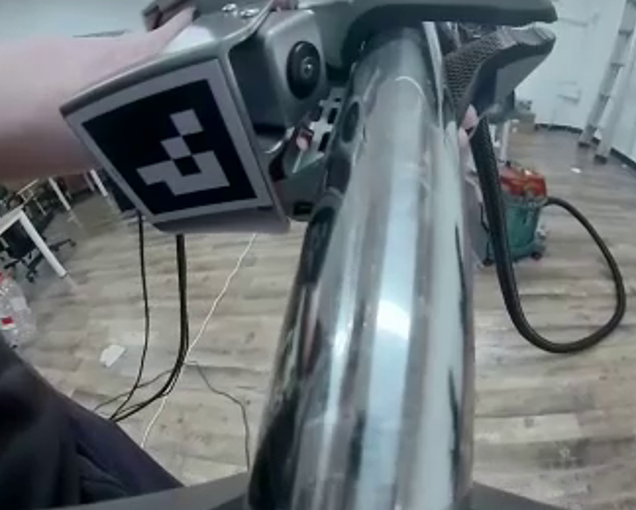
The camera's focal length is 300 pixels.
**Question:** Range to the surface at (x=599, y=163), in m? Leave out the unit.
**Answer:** 2.318

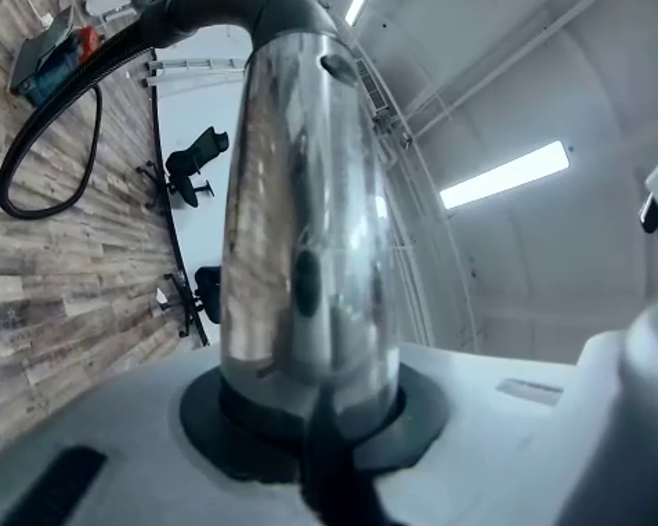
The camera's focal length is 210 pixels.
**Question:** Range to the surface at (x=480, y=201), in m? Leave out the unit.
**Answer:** 2.373

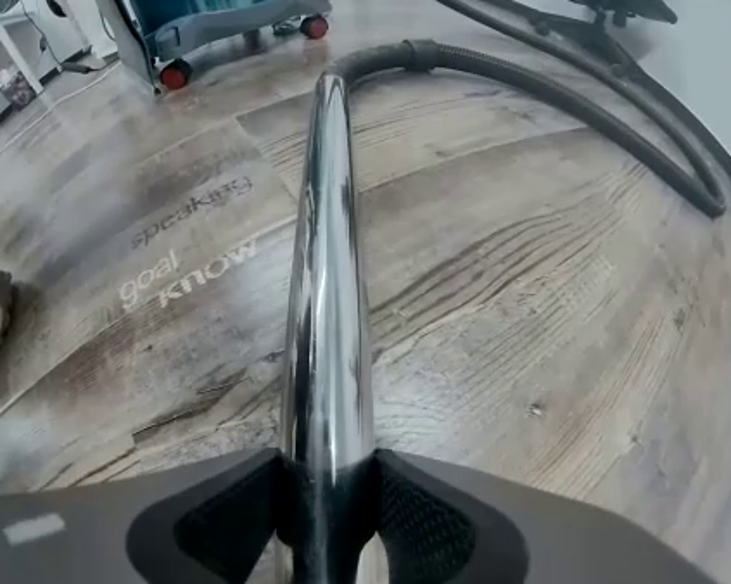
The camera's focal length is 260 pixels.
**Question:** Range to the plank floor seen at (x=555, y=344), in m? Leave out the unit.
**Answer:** 0.169

